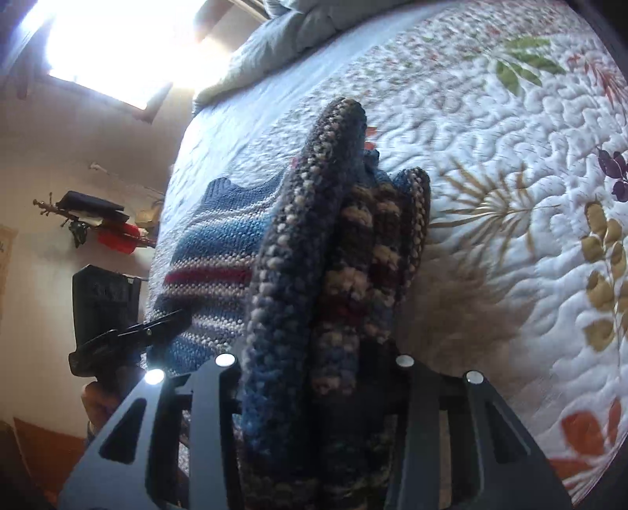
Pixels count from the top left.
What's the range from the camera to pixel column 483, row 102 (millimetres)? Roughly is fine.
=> Pixel column 483, row 102 sits about 147 millimeters away.
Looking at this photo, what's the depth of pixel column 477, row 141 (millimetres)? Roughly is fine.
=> Close to 151 millimeters.
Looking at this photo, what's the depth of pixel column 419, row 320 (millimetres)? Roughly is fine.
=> Somewhere near 157 millimeters.
